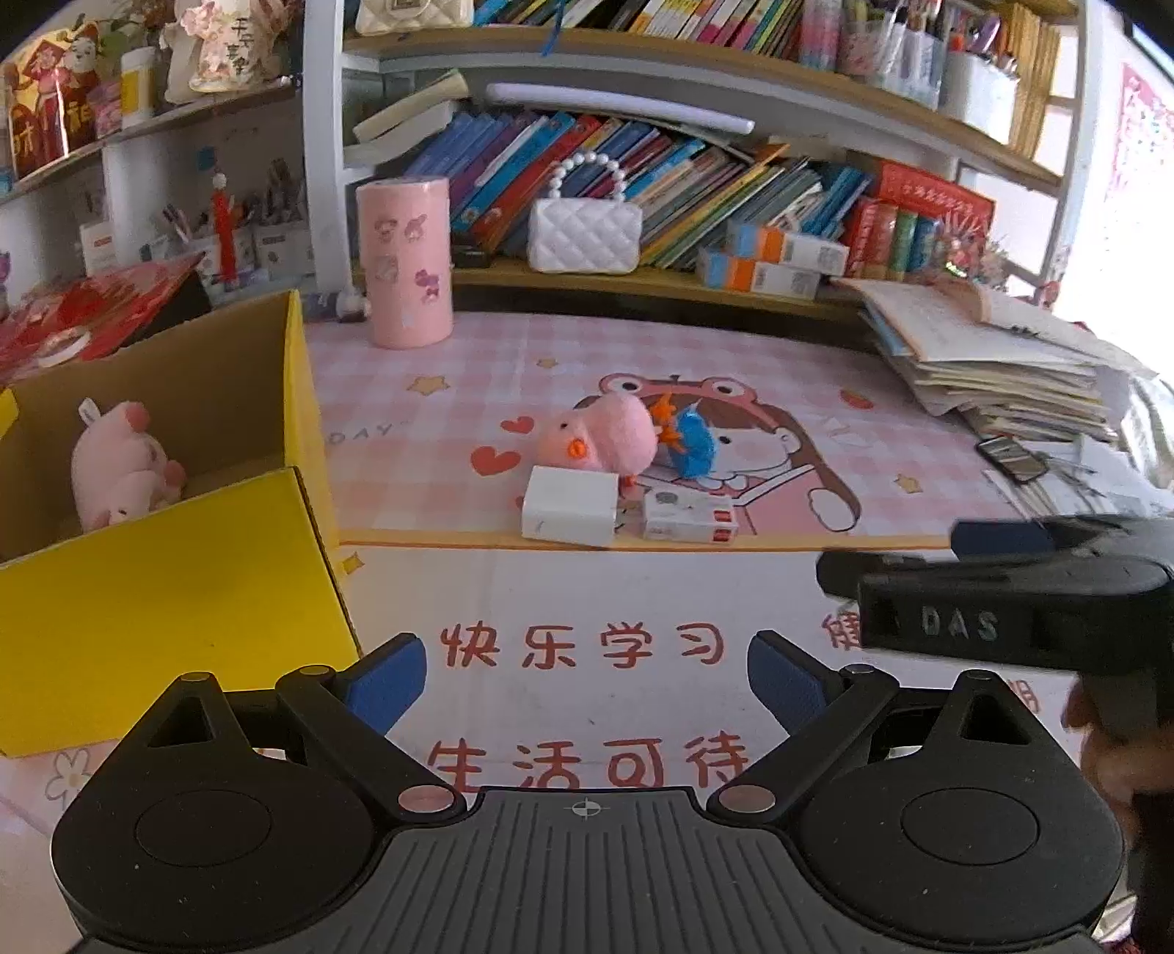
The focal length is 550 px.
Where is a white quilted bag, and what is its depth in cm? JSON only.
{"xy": [588, 236], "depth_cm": 55.0}
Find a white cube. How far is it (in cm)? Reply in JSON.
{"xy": [569, 505], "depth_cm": 29.4}
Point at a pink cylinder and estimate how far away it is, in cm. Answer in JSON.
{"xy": [405, 260], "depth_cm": 43.7}
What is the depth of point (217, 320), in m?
0.272
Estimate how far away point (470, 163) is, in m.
0.546
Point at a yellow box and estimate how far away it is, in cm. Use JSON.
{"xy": [221, 581], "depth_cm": 16.0}
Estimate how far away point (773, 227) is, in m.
0.592
